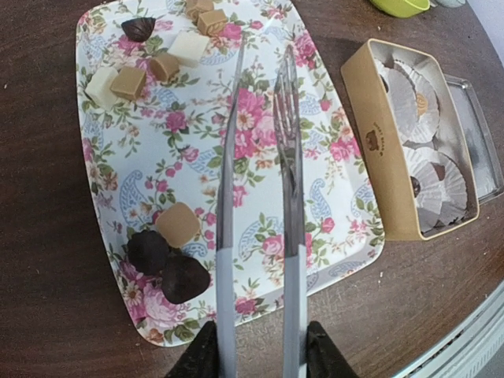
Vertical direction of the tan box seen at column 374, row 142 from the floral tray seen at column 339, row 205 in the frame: up
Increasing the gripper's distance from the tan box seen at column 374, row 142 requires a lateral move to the left.
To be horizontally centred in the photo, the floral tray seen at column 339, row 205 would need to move left.
